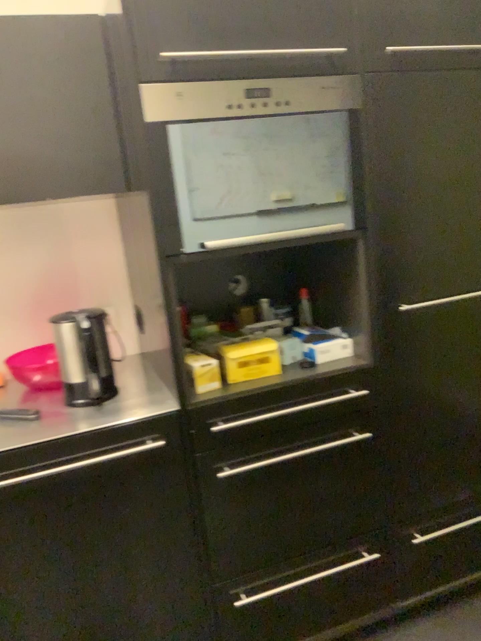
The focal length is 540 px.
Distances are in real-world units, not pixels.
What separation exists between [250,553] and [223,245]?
0.85m

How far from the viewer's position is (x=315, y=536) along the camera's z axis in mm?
1554

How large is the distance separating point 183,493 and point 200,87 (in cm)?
99

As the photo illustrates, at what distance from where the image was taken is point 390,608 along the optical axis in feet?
5.55

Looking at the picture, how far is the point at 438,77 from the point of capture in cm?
142

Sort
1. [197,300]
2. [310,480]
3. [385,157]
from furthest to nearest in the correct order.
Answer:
[197,300]
[310,480]
[385,157]

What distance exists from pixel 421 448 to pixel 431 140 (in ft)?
2.93

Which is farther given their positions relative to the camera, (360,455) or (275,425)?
(360,455)

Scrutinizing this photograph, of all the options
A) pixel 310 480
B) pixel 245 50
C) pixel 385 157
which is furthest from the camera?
pixel 310 480

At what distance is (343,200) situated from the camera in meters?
1.38

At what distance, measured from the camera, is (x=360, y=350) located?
1.56 metres

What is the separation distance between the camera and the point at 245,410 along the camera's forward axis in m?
1.39

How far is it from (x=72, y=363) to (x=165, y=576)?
0.61m

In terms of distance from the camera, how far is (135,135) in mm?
1426

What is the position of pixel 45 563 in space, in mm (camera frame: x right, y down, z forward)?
(-465, 598, 1285)

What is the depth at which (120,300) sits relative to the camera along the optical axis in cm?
184

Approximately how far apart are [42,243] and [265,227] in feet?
2.62

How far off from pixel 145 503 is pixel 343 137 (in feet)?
3.42

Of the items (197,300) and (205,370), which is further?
(197,300)

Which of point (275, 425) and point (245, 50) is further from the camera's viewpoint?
point (275, 425)

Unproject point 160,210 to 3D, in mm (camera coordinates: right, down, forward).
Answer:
(-188, -246, 1281)

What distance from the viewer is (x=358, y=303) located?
156cm

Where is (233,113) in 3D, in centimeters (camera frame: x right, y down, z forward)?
(-2, -47, 126)
